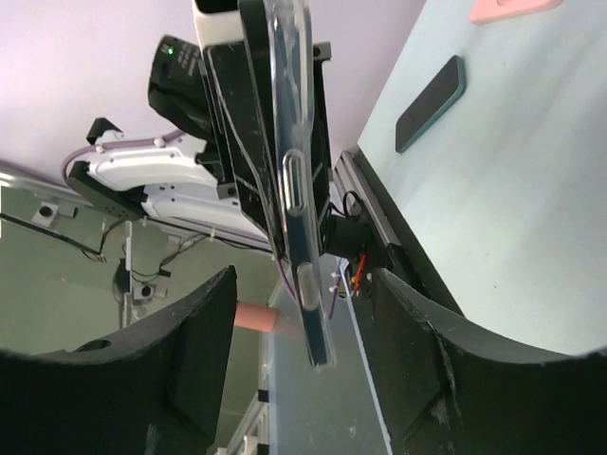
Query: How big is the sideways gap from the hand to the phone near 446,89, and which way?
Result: right: 183 mm
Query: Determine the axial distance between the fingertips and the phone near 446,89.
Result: 366 mm
